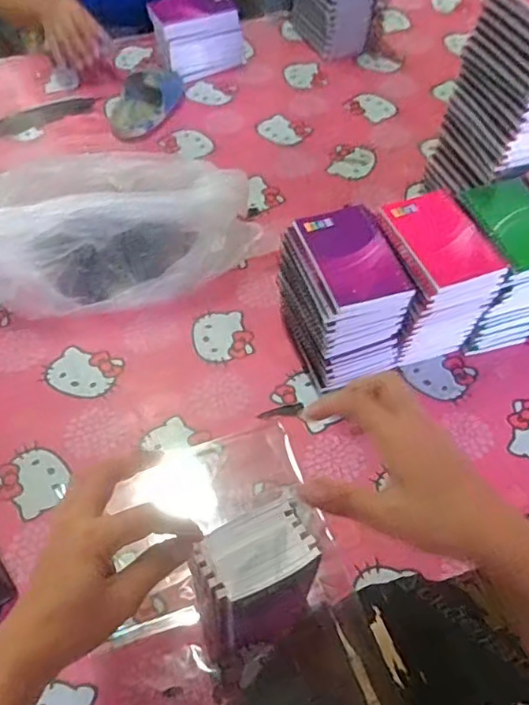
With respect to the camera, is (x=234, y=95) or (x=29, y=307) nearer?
(x=29, y=307)

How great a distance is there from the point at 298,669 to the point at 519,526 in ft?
0.900

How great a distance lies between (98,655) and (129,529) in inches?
9.01

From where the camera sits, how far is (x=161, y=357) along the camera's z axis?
0.740 metres

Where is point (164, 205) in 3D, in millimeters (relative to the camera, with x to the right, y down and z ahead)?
(-123, -175, 762)

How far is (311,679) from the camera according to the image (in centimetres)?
52.7

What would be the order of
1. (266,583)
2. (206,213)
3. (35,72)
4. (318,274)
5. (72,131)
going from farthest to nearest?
(35,72) → (72,131) → (206,213) → (318,274) → (266,583)

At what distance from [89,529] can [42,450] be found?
31.7 cm

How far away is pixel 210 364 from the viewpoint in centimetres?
73.8

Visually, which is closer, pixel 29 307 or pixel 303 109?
pixel 29 307

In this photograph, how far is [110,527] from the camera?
0.375 metres

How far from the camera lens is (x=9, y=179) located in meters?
0.843

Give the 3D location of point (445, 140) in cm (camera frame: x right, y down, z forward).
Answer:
(23.9, -27.7, 86.2)

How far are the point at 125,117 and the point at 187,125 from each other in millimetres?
101

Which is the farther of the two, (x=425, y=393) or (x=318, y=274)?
(x=425, y=393)

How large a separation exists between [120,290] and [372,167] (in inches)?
18.12

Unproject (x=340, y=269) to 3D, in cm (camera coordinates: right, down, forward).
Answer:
(7.7, -8.2, 64.0)

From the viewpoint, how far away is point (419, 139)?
1.032 m

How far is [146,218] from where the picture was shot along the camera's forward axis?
0.757m

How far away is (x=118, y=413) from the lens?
27.30 inches

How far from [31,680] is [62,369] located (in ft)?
1.469

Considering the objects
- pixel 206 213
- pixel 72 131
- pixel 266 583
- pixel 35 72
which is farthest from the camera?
pixel 35 72

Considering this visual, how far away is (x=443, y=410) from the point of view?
0.715m
